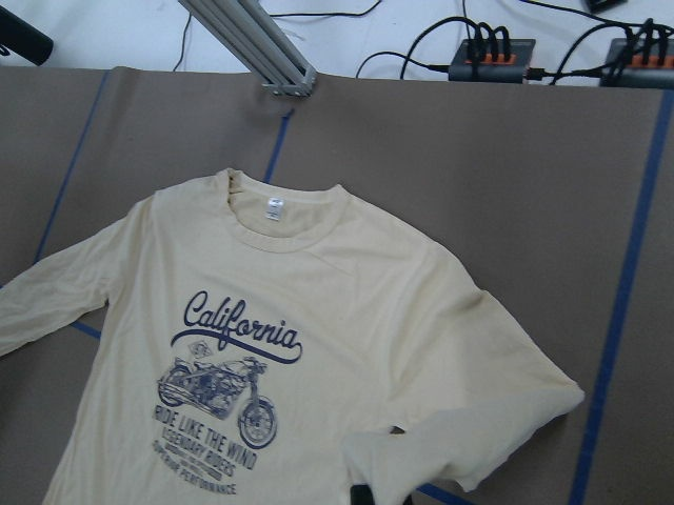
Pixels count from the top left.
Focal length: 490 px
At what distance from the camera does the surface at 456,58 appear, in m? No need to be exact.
0.60 m from the camera.
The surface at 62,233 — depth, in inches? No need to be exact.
Roughly 30 in.
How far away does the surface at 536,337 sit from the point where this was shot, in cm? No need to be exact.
Approximately 43 cm.
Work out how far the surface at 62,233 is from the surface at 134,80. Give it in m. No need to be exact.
Approximately 0.27 m.
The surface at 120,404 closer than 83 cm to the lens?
yes
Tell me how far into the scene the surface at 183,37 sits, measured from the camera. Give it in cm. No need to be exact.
The surface at 183,37 sits about 91 cm away.
